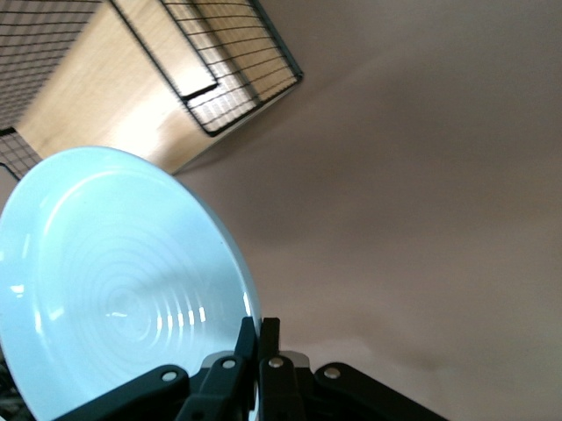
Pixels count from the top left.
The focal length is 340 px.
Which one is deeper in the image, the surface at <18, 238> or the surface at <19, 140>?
the surface at <19, 140>

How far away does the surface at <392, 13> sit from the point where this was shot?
14.5 inches

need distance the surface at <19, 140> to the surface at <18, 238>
12.2 inches

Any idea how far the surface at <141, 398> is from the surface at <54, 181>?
4.9 inches

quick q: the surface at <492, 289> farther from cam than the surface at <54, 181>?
yep

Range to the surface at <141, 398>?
3.9 inches

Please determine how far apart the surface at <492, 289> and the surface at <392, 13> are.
15.9 inches

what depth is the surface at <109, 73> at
13.1 inches

